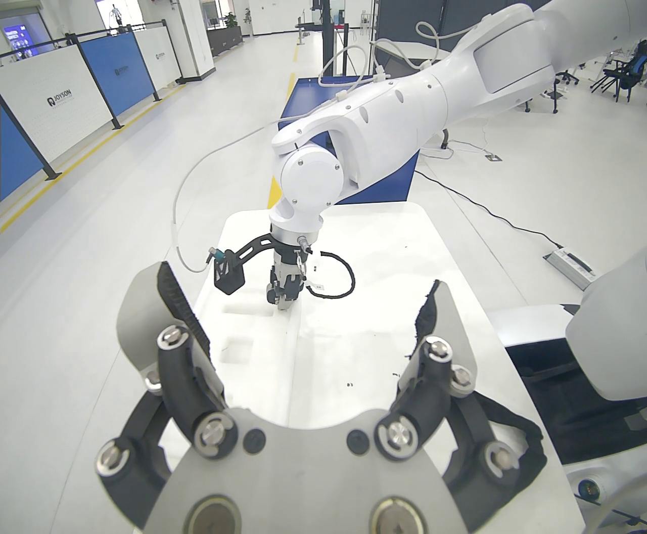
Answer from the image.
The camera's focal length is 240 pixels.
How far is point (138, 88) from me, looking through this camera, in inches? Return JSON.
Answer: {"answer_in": 144.5}
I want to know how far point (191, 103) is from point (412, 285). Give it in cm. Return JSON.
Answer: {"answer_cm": 475.5}
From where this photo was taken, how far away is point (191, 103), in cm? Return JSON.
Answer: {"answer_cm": 377.2}
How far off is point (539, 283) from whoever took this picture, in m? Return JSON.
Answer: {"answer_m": 1.270}
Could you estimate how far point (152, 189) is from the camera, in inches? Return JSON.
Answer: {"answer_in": 82.4}
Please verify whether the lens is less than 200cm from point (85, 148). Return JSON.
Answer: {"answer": false}
